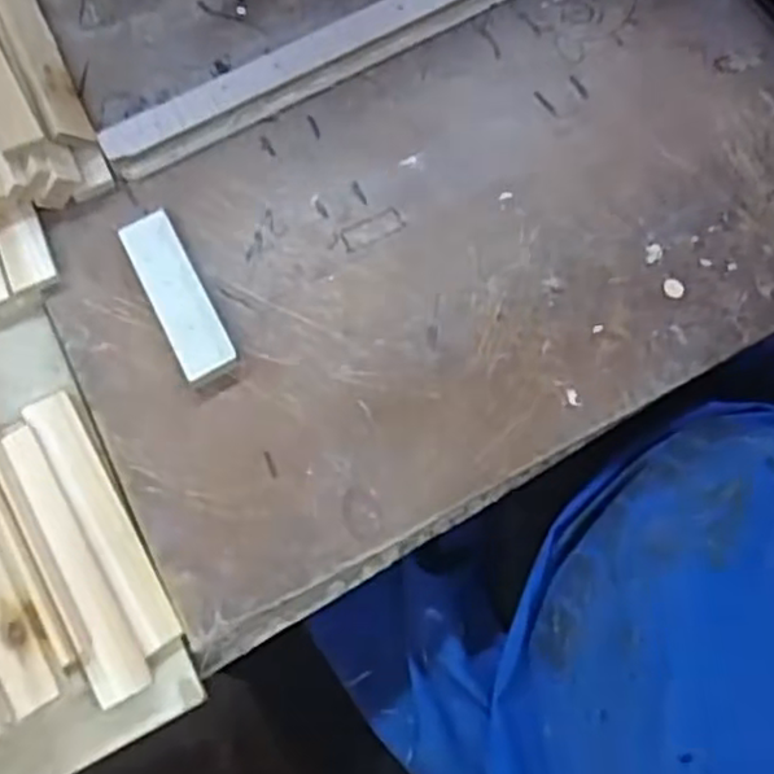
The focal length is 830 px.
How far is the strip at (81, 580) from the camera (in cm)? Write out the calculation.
Edge pixels: (3, 433), (129, 698)
Physical span ≈ 15.9 cm
Span in the image = √((129 - 3)² + (698 - 433)²) = 293 px
Depth = focal length · physical span / span in the image = 830 · 15.9 / 293 = 45.0 cm
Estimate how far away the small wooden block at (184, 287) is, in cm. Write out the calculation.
Edge pixels: (139, 218), (216, 377)
Physical span ≈ 10.6 cm
Span in the image = √((216 - 139)² + (377 - 218)²) = 177 px
Depth = focal length · physical span / span in the image = 830 · 10.6 / 177 = 49.7 cm
